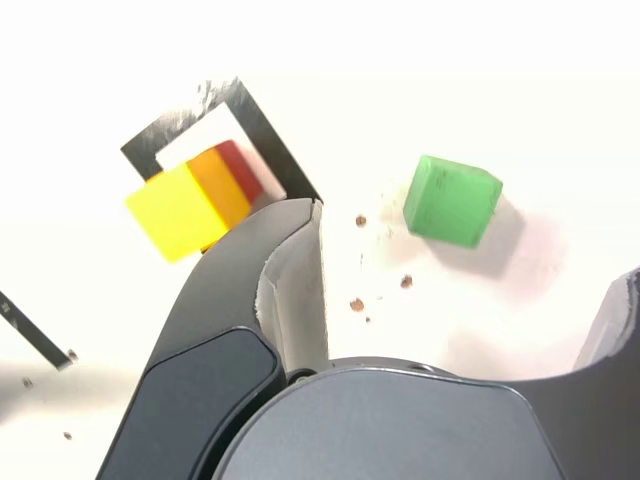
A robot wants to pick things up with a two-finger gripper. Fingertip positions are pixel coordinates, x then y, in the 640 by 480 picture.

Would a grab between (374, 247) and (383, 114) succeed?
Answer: No

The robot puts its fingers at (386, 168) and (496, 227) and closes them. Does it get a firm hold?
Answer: Yes

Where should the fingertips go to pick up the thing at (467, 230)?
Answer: [[432, 246], [457, 136]]

